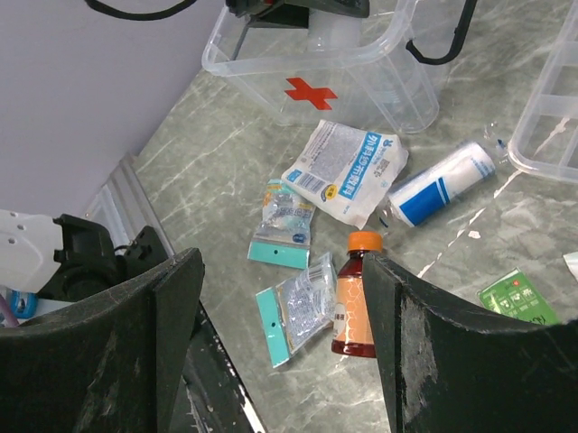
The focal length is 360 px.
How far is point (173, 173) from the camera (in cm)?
54.9
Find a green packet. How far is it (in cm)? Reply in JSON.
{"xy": [512, 297], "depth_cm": 23.5}
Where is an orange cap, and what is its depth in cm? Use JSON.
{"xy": [368, 241], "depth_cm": 29.3}
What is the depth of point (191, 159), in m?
0.535
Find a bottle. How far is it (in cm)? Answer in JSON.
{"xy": [352, 329], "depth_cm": 26.7}
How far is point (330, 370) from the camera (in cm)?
31.2
